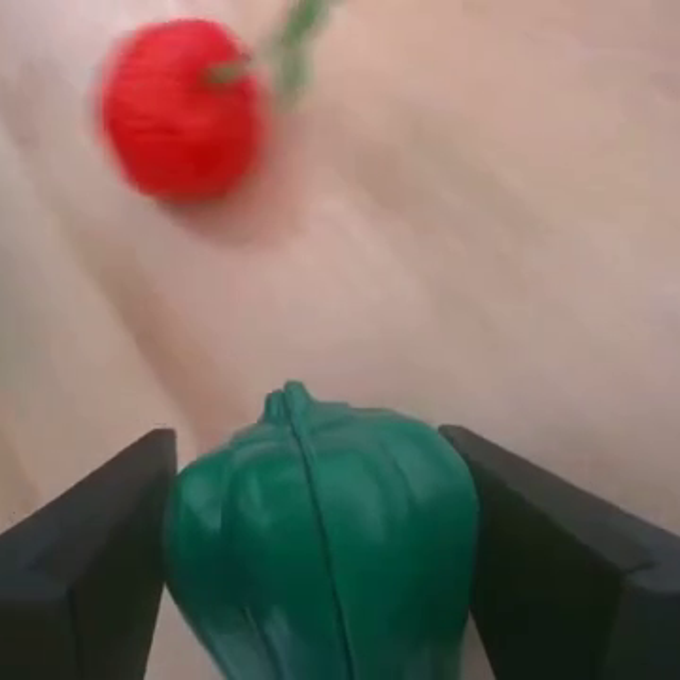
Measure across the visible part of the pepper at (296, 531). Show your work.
Real span ≈ 4.1 cm
Edge pixels: (167, 531), (476, 531)
Apparent span = 476 − 167 = 309 px
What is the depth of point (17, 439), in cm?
16.6
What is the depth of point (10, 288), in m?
0.181
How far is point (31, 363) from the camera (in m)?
0.170
